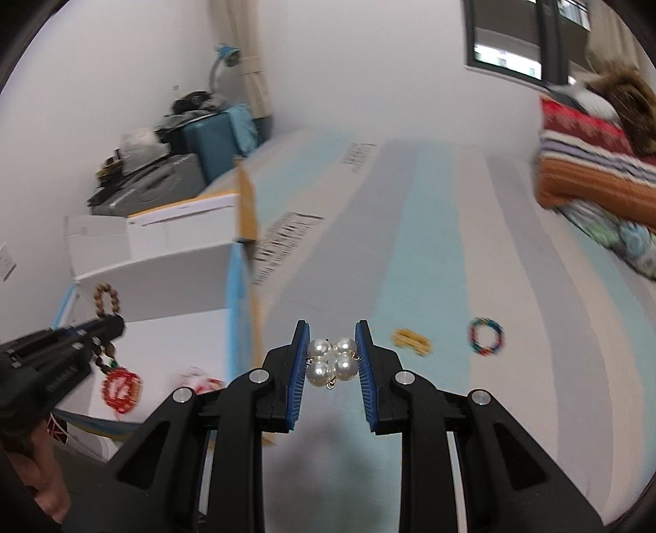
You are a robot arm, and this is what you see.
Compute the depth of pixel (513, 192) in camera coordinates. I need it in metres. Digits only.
0.696
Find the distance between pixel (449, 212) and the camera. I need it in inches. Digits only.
23.5
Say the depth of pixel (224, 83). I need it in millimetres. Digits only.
999
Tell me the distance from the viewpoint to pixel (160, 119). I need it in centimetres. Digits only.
79.5
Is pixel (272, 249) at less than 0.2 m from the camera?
No
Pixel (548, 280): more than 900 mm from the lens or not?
No
